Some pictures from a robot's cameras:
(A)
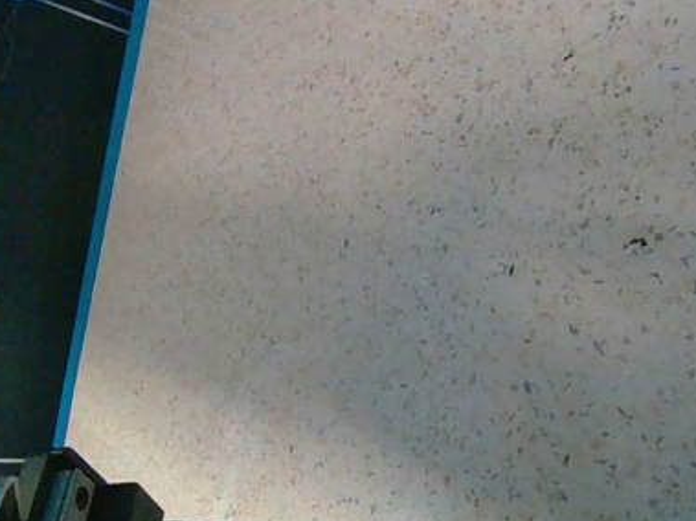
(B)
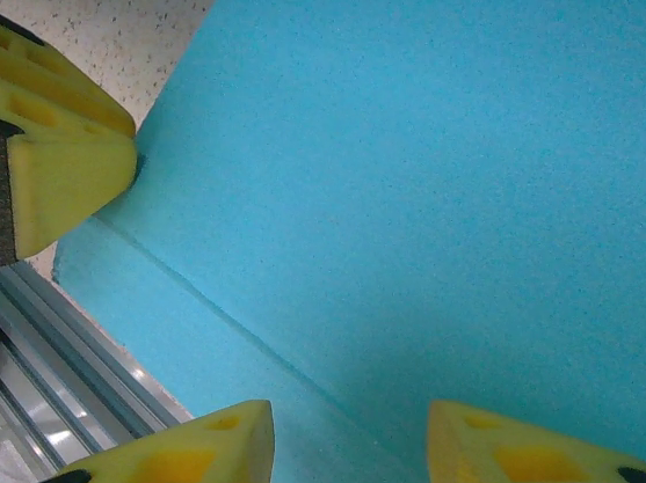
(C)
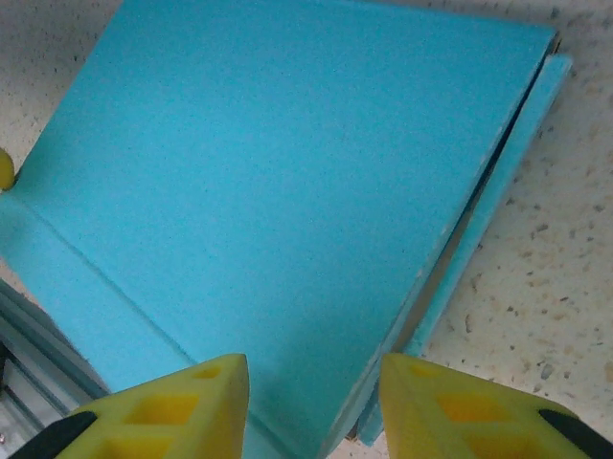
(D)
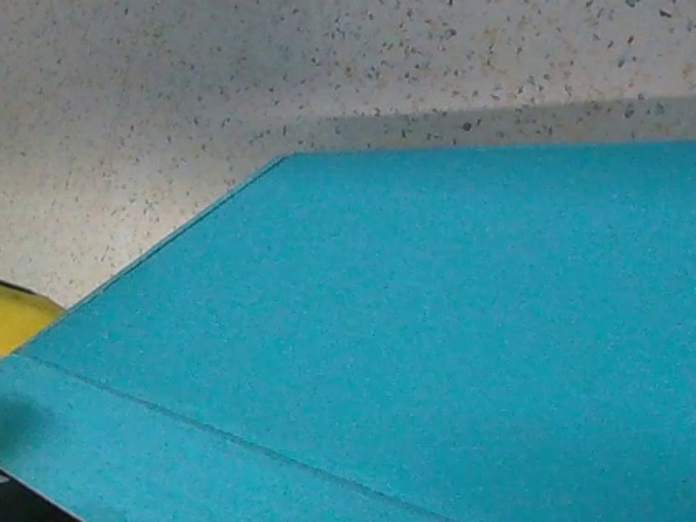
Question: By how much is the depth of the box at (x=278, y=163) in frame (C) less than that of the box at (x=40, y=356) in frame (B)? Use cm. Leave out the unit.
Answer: 15.6

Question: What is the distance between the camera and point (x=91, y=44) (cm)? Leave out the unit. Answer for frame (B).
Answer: 25.4

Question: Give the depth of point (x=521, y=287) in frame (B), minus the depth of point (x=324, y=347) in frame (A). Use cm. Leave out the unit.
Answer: -26.3

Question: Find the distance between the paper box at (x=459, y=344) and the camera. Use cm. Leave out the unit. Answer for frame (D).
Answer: 12.8

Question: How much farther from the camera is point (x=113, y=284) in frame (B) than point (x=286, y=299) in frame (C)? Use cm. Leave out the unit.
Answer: 4.6

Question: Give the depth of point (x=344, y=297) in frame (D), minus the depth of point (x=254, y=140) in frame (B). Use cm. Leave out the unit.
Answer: 3.7

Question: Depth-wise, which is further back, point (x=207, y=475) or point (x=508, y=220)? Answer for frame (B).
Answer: point (x=508, y=220)

